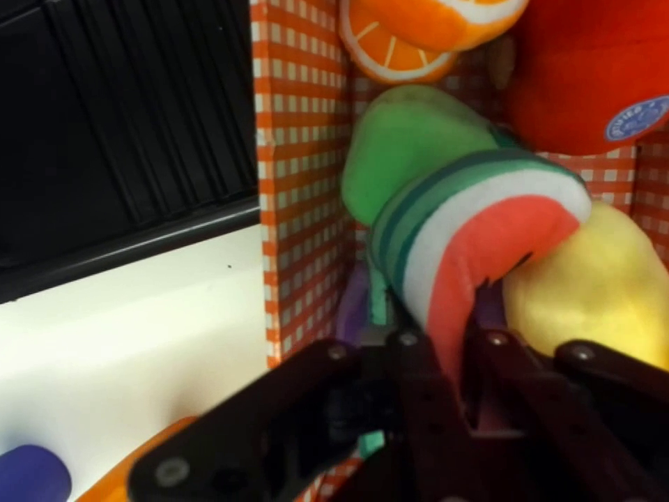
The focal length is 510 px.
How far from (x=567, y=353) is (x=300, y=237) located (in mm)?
103

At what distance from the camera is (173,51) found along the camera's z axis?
260 millimetres

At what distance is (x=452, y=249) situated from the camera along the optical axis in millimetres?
143

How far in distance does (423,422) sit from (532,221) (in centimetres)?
7.7

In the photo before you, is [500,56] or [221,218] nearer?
[500,56]

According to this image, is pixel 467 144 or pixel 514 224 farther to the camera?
pixel 467 144

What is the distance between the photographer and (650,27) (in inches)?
6.02

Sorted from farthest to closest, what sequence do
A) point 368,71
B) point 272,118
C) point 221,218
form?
point 221,218
point 368,71
point 272,118

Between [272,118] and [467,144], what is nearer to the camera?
[272,118]

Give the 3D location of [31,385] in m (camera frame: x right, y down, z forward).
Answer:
(-0.196, 0.086, 0.326)

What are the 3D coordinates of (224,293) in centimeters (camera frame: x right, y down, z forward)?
(-6.3, 2.4, 29.1)

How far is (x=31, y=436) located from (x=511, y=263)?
1.102ft

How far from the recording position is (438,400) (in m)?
0.10

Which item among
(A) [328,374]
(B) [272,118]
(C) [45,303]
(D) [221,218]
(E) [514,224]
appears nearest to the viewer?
(A) [328,374]

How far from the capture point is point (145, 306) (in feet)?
0.98

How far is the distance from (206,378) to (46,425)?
12.1 centimetres

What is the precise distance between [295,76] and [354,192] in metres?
0.05

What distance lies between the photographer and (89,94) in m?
0.27

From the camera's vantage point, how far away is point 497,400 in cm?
10.8

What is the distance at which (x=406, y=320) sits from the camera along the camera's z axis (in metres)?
0.14

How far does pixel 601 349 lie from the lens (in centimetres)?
12.0

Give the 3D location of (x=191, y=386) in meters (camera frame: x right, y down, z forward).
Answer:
(-0.087, 0.082, 0.309)

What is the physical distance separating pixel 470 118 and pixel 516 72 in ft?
0.08
